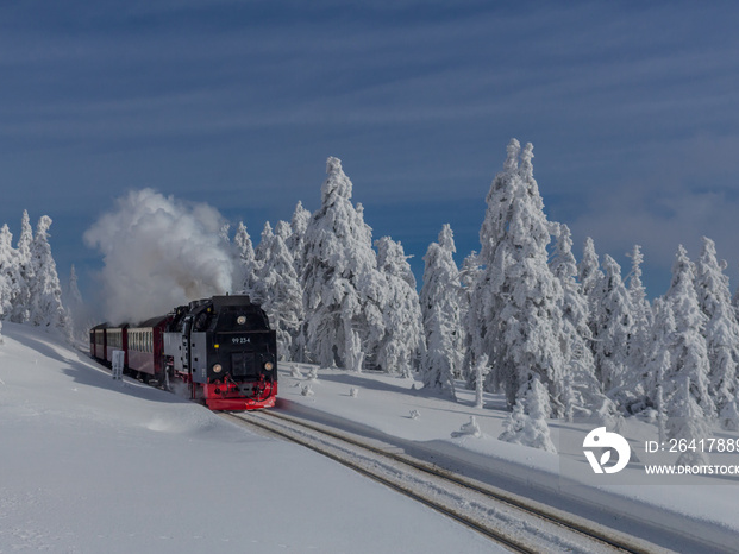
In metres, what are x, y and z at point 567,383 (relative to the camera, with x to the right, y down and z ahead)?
(10.03, 5.41, 33.10)

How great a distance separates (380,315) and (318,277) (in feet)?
15.8

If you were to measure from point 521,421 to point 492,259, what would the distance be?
17734 millimetres

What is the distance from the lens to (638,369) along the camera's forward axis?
132 feet

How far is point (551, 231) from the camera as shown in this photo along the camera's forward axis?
3413cm

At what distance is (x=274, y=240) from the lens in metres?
51.2

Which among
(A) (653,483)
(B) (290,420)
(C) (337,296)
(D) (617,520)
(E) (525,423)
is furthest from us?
(C) (337,296)

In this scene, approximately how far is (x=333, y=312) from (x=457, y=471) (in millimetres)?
29825

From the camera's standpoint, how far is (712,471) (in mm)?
20642

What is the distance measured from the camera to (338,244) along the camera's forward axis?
4169cm

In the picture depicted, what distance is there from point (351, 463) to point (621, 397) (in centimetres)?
2894

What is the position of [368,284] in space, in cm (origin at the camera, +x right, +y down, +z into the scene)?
(-8, 49, 4172)

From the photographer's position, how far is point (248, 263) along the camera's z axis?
192 feet

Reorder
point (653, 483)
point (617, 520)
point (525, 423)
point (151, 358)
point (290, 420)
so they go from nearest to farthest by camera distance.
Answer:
point (617, 520), point (653, 483), point (525, 423), point (290, 420), point (151, 358)

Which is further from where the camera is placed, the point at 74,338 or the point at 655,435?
the point at 74,338

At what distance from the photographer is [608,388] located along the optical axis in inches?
1996

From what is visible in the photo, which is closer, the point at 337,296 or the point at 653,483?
the point at 653,483

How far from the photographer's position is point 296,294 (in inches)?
1992

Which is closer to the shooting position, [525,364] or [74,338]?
[525,364]

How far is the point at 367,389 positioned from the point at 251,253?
3219 centimetres

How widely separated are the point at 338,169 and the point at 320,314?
9591 mm

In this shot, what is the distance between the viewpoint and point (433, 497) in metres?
10.9

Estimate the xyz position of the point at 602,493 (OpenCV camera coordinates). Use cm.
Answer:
(373, 347, 1043)
